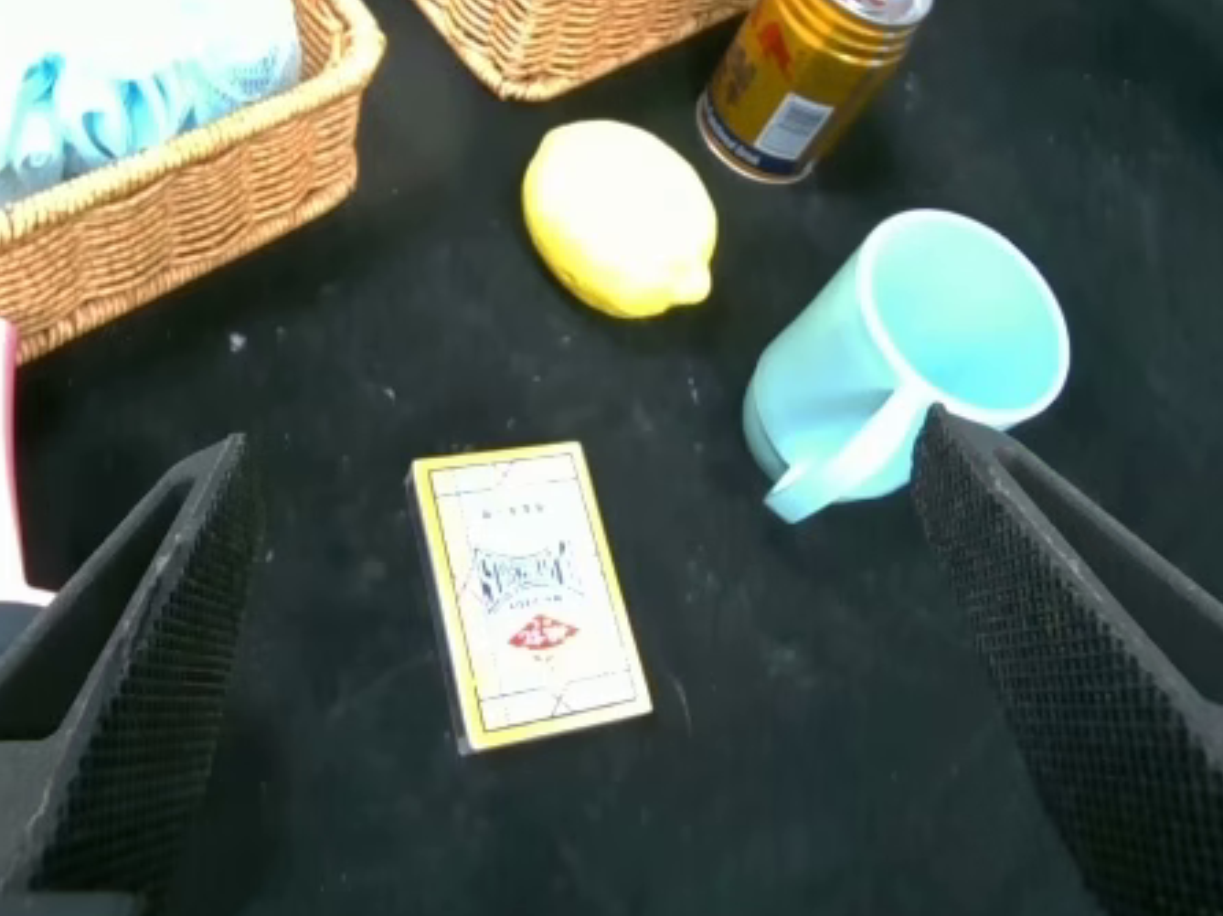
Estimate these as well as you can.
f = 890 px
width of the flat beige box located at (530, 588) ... 0.061 meters
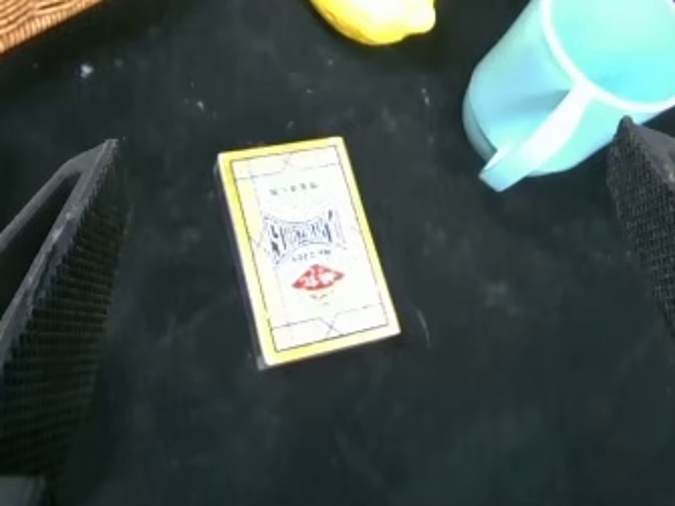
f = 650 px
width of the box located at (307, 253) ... 0.061 meters
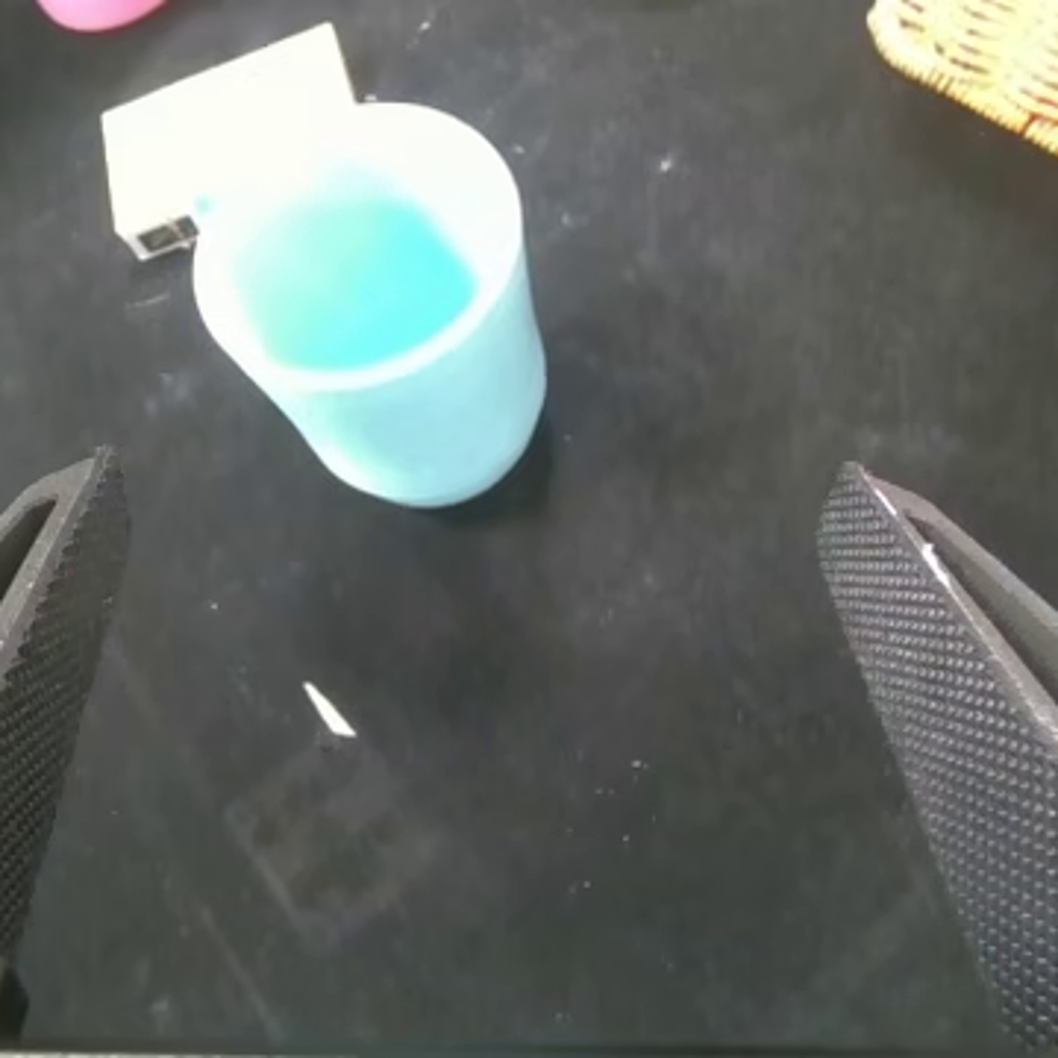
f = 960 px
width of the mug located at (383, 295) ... 0.072 meters
